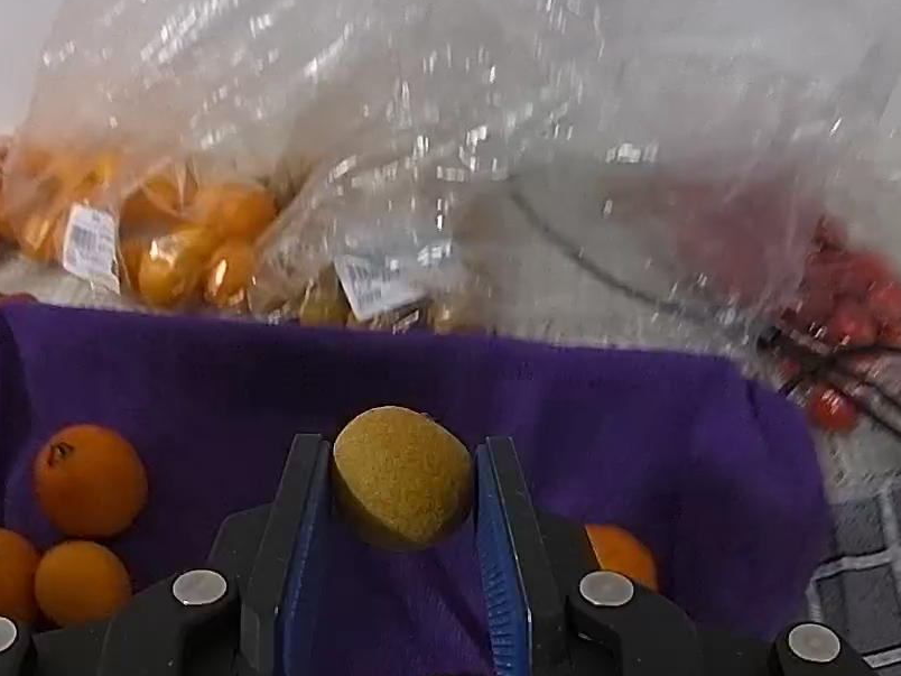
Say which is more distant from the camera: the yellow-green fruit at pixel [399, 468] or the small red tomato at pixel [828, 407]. small red tomato
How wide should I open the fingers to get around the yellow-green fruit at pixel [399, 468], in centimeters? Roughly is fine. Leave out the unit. 2
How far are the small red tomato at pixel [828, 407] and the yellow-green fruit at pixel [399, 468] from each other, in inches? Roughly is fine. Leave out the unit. 9
